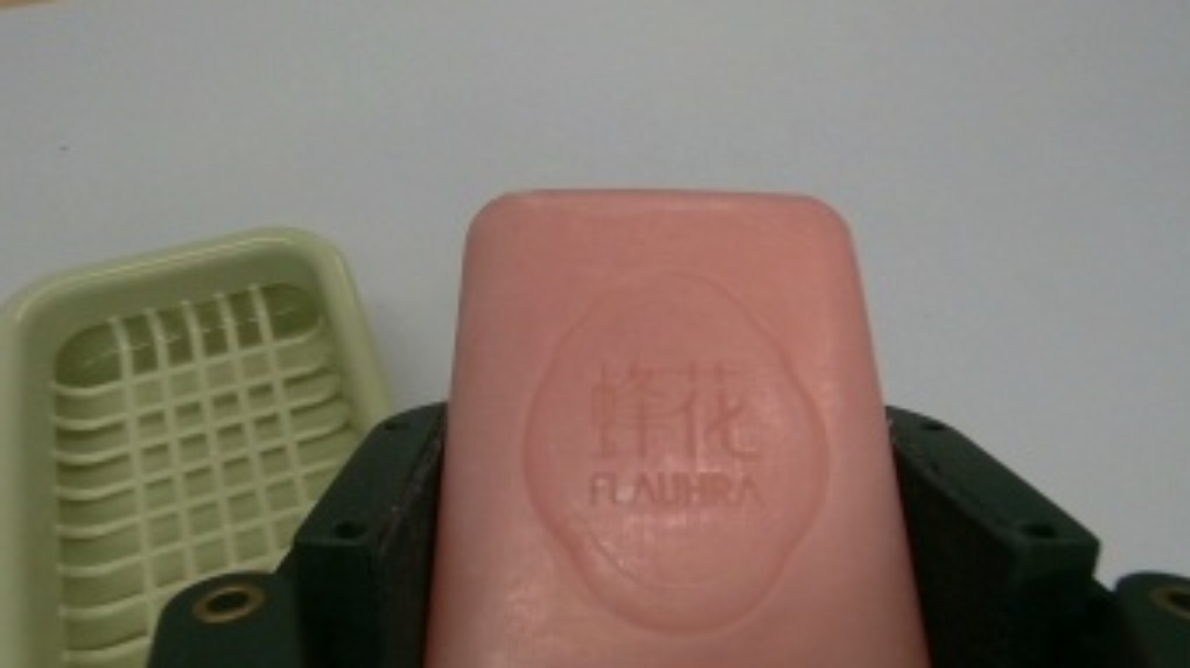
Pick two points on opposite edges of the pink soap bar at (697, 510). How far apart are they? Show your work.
Actual size ≈ 4.5 cm
Endpoints: (442, 510), (897, 510)
Size in pixels = 897 − 442 = 455 px
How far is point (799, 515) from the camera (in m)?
0.07
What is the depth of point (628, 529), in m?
0.07
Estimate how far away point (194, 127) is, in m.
0.26
